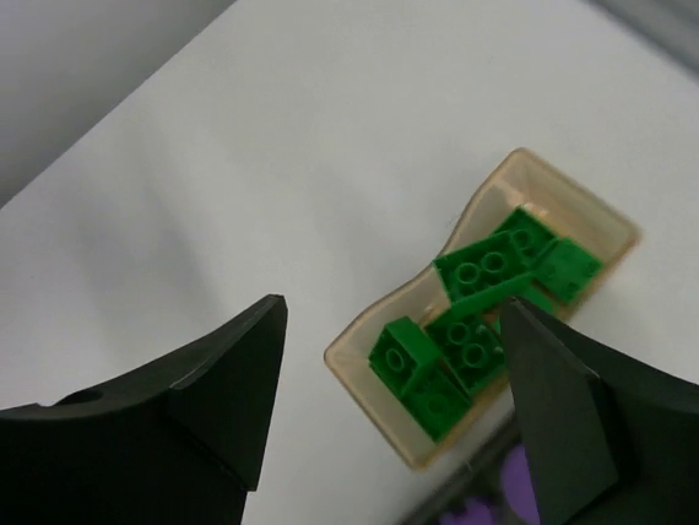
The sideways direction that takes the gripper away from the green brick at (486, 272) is left.
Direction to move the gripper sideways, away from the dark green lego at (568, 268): left.
